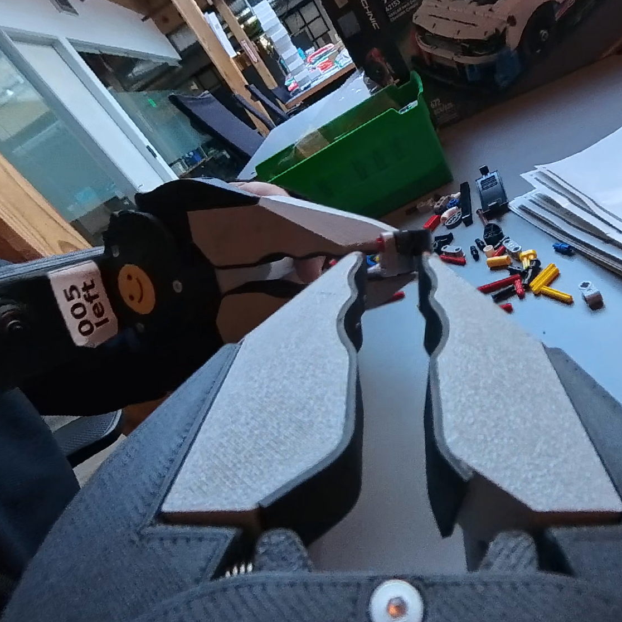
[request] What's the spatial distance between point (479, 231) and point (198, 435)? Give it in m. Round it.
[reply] 0.34 m
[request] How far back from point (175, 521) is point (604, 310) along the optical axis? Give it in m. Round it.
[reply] 0.15 m
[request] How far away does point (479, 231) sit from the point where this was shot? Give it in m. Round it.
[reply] 0.37 m
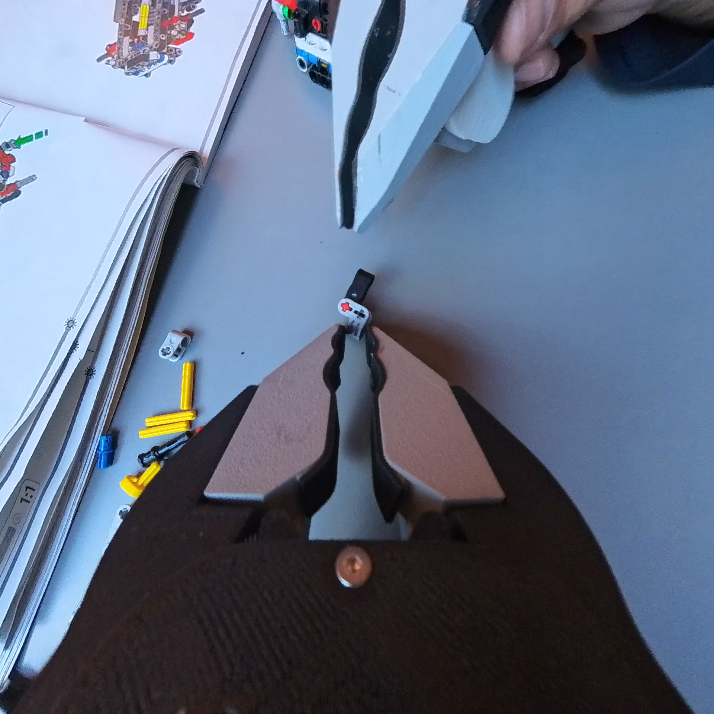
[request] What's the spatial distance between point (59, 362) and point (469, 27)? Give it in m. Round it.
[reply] 0.20 m
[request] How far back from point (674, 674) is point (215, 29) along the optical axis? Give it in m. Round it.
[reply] 0.06 m
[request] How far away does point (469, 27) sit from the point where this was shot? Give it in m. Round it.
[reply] 0.08 m
